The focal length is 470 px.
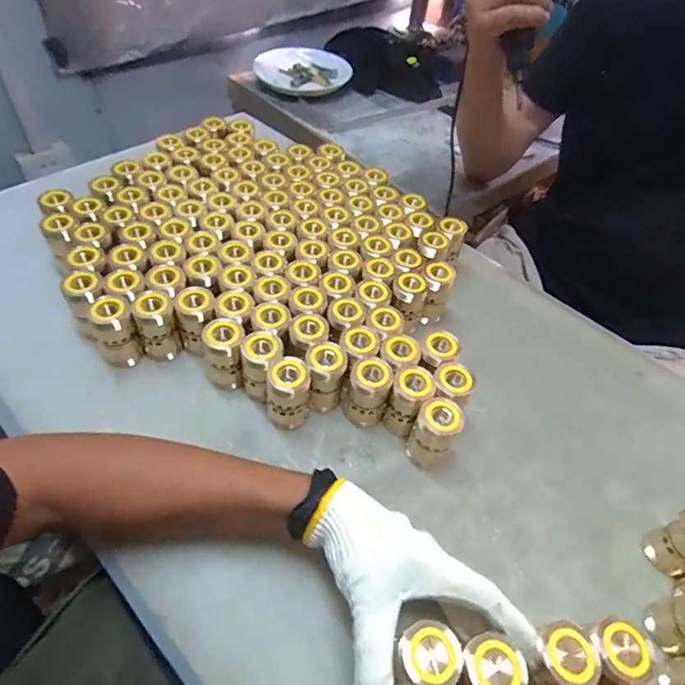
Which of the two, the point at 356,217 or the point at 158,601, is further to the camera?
the point at 356,217

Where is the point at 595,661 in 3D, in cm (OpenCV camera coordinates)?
(16.9, 21.3, 31.6)

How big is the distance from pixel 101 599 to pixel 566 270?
878 millimetres

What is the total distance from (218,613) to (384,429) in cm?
22.9

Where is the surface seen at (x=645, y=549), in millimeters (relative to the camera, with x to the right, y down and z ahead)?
(291, 199, 454)

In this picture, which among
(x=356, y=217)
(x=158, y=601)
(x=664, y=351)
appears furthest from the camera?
(x=664, y=351)

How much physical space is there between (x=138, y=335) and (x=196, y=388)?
0.082 meters

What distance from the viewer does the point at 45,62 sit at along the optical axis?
750mm

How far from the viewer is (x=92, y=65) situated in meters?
0.825

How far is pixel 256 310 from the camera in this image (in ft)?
1.627

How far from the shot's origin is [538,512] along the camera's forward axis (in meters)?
0.461

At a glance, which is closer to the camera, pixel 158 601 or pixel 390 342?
pixel 158 601

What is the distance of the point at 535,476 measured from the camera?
48.7cm

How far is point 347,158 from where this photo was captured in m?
0.732

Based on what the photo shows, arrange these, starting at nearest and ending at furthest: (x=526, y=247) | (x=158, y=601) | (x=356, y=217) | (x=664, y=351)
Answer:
(x=158, y=601) < (x=356, y=217) < (x=664, y=351) < (x=526, y=247)

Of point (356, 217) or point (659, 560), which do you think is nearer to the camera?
point (659, 560)

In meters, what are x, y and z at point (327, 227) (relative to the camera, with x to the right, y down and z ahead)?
(-0.020, -0.148, 0.608)

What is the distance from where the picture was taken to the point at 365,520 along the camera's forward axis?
0.363m

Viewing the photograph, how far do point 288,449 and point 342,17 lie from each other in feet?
3.951

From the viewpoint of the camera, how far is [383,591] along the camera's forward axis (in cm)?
33.3

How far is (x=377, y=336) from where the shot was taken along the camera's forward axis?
489 mm

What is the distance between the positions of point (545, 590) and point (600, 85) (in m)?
0.747

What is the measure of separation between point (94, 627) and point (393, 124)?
95.1cm
